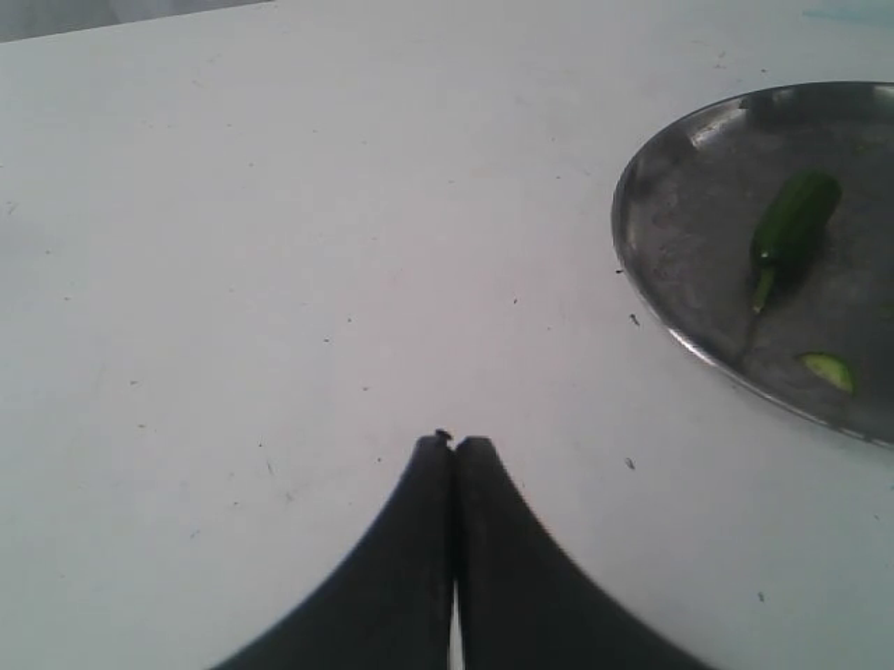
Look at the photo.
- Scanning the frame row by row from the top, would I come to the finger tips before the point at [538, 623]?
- Yes.
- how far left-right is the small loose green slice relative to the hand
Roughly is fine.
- 6 inches right.
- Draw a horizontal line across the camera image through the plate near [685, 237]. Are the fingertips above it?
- No.
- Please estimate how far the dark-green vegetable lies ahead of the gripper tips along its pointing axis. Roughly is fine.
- 8 inches.
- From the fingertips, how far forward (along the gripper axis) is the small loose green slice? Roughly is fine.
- 6 inches.
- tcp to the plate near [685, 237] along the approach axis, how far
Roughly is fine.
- 9 inches.
